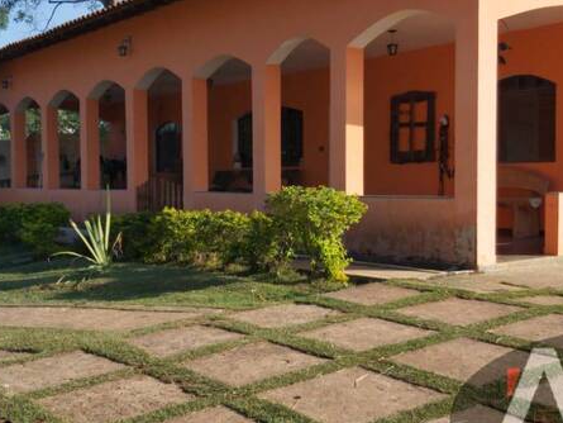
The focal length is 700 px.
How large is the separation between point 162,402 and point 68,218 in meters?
8.41

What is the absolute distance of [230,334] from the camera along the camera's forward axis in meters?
5.28

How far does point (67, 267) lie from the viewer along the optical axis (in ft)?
30.4

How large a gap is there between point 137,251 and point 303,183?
5.78 metres

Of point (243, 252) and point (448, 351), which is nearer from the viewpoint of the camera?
point (448, 351)

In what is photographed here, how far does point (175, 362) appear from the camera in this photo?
4592 mm

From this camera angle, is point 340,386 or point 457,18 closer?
point 340,386

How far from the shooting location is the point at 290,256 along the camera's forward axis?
780 centimetres

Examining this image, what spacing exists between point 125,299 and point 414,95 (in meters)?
7.64

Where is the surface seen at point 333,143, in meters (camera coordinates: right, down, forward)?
(0.68, -0.89, 9.21)

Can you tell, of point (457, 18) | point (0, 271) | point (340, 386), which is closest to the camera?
point (340, 386)

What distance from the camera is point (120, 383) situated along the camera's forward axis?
422 centimetres

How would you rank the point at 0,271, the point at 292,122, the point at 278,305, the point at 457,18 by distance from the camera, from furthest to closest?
the point at 292,122, the point at 0,271, the point at 457,18, the point at 278,305

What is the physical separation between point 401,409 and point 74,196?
12.3 meters

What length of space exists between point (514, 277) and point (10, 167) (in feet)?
47.8

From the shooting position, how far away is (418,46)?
40.5ft

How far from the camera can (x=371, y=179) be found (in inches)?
531

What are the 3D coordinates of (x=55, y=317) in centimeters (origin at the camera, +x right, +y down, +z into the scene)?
(-201, 94, 622)

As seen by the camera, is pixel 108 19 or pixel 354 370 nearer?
pixel 354 370

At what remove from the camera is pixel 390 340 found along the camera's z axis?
501 centimetres

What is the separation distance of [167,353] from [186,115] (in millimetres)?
7541

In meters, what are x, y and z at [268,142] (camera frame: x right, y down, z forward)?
(-0.19, -1.01, 10.32)

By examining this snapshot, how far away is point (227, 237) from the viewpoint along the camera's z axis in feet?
27.3
